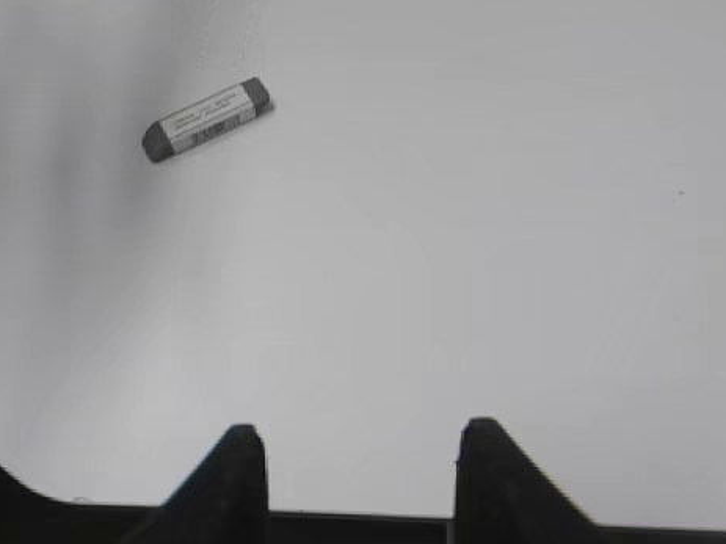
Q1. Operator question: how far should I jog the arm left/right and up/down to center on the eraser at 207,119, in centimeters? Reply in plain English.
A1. 7.1 centimeters left and 0.7 centimeters up.

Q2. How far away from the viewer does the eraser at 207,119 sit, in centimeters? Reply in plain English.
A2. 36.9 centimeters from the camera.

